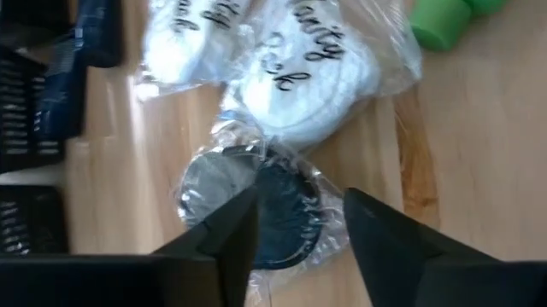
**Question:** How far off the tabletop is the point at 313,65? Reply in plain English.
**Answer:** Its height is 22mm.

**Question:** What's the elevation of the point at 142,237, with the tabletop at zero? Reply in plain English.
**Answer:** Its height is 0mm.

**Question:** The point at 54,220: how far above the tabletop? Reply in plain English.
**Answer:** Its height is 15mm.

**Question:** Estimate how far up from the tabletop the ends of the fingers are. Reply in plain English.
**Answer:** The tips are 64mm up.

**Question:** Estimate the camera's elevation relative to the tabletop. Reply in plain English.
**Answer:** The camera is at 169mm.

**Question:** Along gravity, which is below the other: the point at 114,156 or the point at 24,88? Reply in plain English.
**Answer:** It's the point at 114,156.

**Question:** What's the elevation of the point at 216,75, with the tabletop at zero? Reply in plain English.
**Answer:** Its height is 27mm.

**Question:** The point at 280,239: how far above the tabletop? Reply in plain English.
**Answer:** Its height is 32mm.

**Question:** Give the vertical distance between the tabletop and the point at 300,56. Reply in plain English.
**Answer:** It's 22mm up.

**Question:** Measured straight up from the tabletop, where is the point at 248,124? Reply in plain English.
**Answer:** It's 23mm up.

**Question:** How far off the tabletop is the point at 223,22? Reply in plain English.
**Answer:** It's 26mm up.

